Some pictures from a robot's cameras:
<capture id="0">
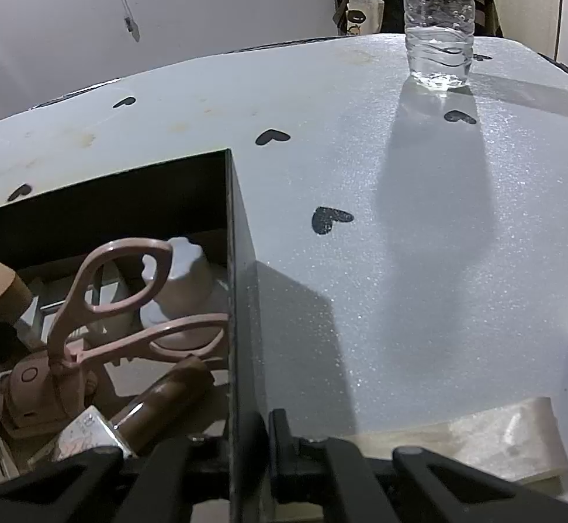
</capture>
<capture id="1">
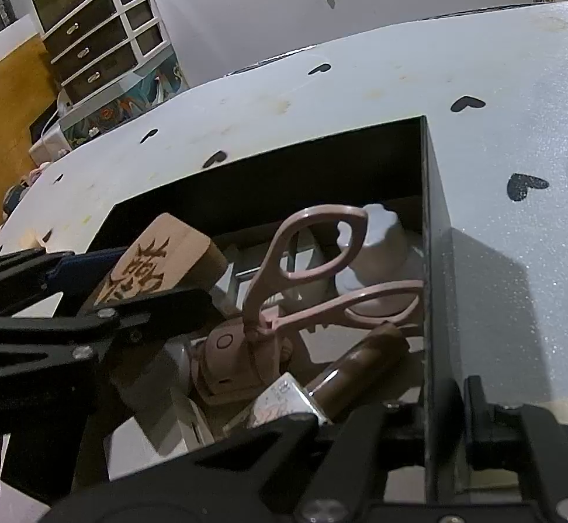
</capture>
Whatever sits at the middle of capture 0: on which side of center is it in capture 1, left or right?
Right.
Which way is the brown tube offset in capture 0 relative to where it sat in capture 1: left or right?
Left.
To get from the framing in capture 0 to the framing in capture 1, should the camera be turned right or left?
Left.
